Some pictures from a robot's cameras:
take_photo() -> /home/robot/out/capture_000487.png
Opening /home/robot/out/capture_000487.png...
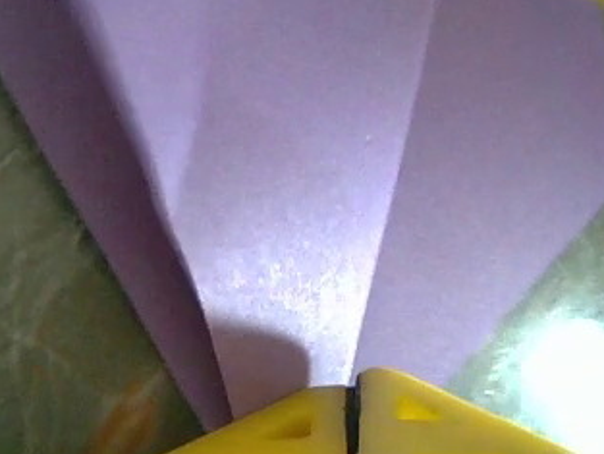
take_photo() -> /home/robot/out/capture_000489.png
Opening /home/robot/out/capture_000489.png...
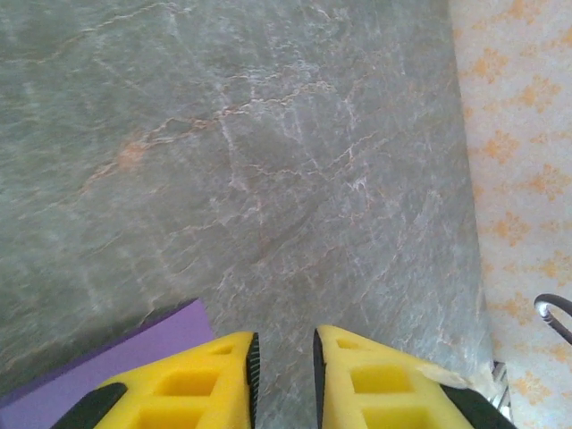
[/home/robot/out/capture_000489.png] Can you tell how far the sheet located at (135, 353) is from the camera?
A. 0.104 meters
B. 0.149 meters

B.

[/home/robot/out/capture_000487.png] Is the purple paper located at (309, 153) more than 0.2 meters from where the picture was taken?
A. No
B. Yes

A.

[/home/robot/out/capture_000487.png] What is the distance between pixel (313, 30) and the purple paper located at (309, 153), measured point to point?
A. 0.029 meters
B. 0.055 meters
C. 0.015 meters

C.

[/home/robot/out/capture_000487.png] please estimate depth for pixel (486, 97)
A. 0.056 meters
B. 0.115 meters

B.

